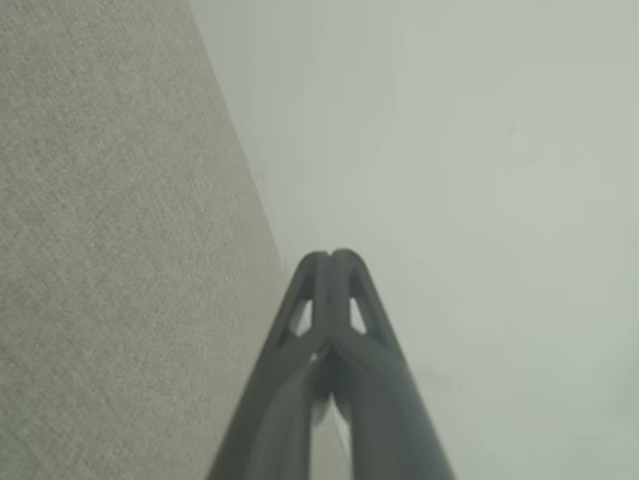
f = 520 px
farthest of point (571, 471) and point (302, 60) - point (571, 471)
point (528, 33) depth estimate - 55 cm
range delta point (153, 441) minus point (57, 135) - 4 cm
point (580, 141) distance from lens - 62 cm
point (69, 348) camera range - 20 cm
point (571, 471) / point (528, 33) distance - 85 cm
